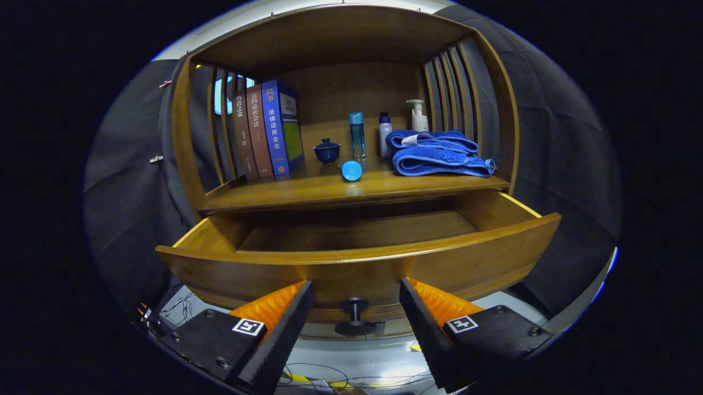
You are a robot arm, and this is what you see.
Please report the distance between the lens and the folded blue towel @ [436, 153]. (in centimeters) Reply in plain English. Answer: Looking through the camera, the folded blue towel @ [436, 153] is about 26.0cm away.
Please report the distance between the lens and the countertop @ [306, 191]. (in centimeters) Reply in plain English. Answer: Looking through the camera, the countertop @ [306, 191] is about 26.5cm away.
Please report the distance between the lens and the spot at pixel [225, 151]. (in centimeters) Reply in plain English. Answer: Looking through the camera, the spot at pixel [225, 151] is about 33.5cm away.
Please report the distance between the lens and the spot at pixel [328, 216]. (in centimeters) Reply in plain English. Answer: Looking through the camera, the spot at pixel [328, 216] is about 40.7cm away.
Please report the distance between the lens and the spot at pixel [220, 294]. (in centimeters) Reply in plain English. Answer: Looking through the camera, the spot at pixel [220, 294] is about 13.8cm away.
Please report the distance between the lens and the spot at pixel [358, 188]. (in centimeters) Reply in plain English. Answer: Looking through the camera, the spot at pixel [358, 188] is about 25.5cm away.
